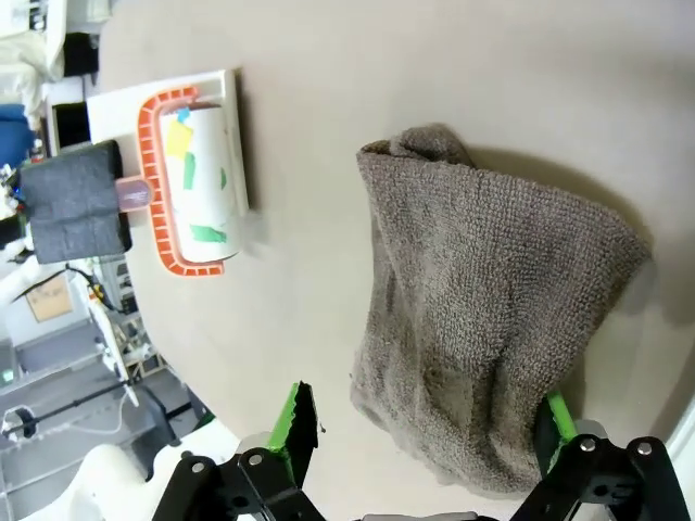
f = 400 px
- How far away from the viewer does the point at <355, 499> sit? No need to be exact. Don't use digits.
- Thirty-two centimetres.
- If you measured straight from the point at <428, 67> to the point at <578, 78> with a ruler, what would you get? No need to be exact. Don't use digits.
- Six centimetres.
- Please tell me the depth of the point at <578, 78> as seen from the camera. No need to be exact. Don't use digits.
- Eleven centimetres.
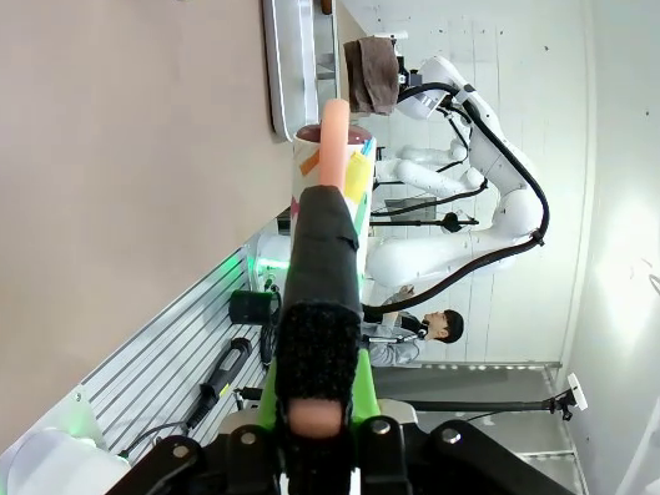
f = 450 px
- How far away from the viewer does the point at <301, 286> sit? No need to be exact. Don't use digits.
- Eleven centimetres.
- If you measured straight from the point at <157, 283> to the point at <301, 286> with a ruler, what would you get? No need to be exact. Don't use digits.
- Thirty-nine centimetres.
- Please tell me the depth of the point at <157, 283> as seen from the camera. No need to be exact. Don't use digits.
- Forty-six centimetres.
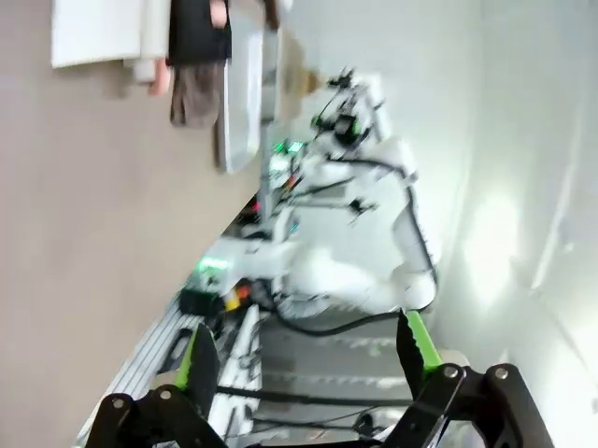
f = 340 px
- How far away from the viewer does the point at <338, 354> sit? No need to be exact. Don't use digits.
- Three hundred eighty-three centimetres.
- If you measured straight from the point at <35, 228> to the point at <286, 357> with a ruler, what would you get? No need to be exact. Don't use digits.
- Three hundred eighty-three centimetres.
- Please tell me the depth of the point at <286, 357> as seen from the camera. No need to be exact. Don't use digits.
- Three hundred seventy-nine centimetres.
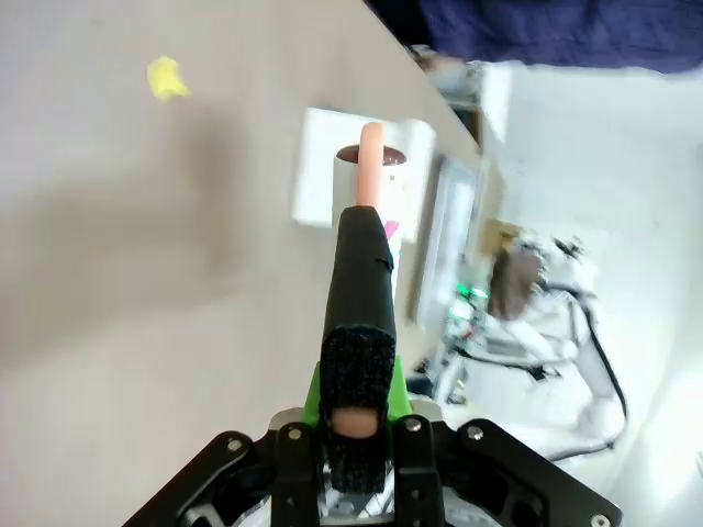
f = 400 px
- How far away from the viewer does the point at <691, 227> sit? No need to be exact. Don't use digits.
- Two hundred seventy-three centimetres.
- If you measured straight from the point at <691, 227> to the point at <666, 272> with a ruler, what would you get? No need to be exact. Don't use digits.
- Fifty-one centimetres.
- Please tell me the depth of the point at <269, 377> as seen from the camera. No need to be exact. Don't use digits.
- Thirty-eight centimetres.
